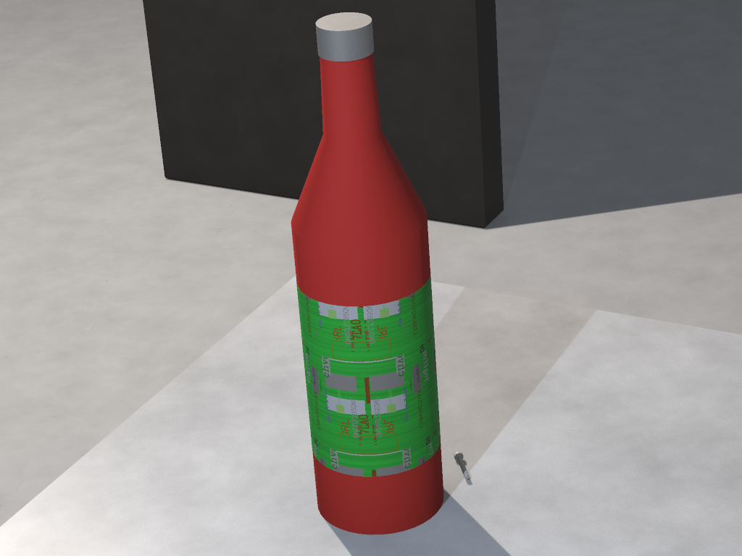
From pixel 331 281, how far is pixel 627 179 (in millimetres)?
2029

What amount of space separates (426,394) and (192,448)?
0.195m

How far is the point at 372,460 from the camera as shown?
110.8 cm

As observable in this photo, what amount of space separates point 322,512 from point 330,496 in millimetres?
21

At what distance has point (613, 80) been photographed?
3.425 meters

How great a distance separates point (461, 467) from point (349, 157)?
23.7 cm

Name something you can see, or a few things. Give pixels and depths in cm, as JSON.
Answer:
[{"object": "bottle", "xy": [365, 306], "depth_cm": 106.3}]

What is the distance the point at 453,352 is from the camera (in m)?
1.321

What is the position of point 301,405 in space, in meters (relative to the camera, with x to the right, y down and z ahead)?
(-0.045, 0.084, 1.270)

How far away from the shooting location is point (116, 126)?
3389 millimetres

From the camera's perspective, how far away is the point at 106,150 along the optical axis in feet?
10.802

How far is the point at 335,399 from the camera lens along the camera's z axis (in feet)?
3.595

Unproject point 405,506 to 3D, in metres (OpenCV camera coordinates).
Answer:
(0.020, 0.133, 1.125)

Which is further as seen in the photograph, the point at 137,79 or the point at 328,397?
the point at 137,79

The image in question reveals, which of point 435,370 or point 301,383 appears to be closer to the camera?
point 435,370

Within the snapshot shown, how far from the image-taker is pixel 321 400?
1.105 m

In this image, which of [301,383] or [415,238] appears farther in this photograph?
[301,383]

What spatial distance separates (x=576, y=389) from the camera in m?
1.266
